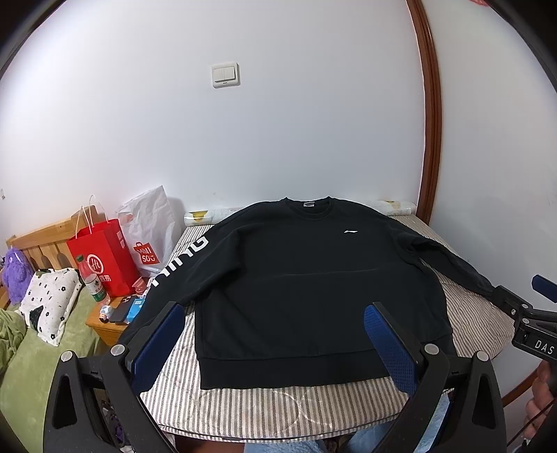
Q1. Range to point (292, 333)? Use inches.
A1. Roughly 13.8 in.

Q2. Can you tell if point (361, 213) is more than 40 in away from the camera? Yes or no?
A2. No.

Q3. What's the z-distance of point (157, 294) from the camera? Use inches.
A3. Roughly 17.5 in.

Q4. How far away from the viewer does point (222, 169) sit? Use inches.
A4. Roughly 27.1 in.

